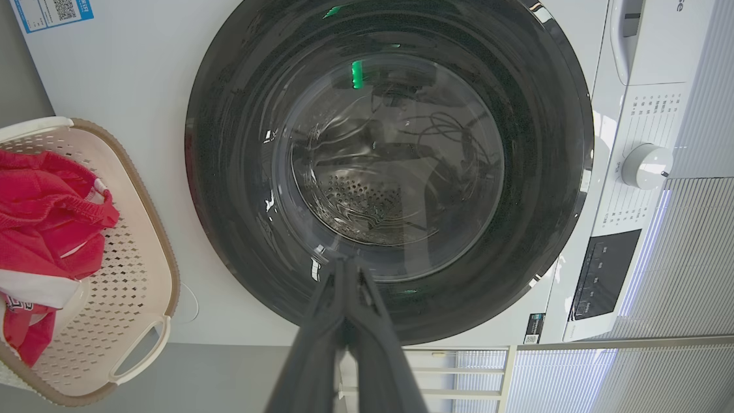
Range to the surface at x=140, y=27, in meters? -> Its depth is about 0.344 m.
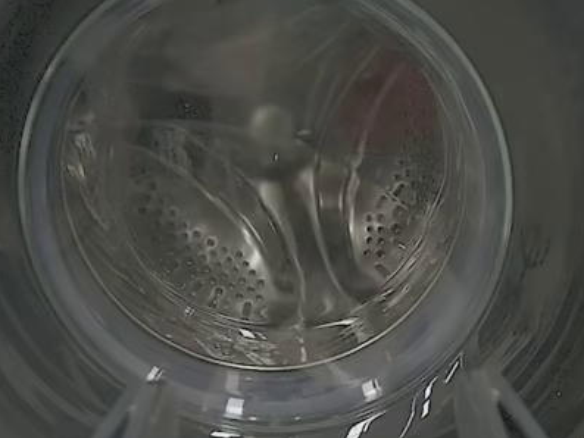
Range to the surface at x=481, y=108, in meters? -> Its depth is about 0.405 m.
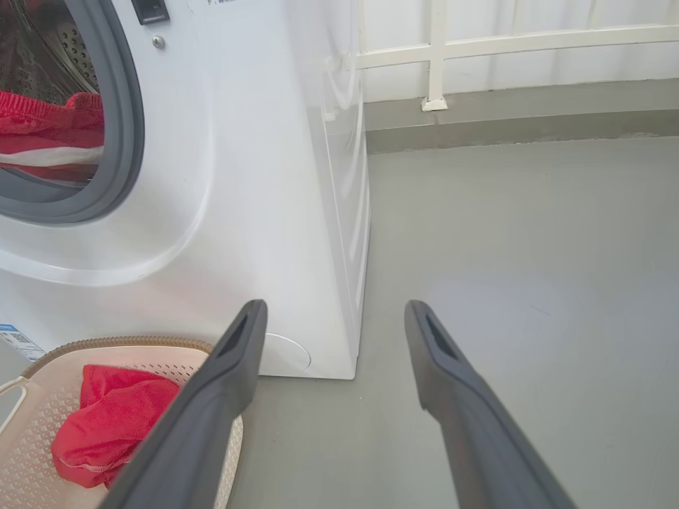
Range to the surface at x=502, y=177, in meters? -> Its depth is about 0.834 m.
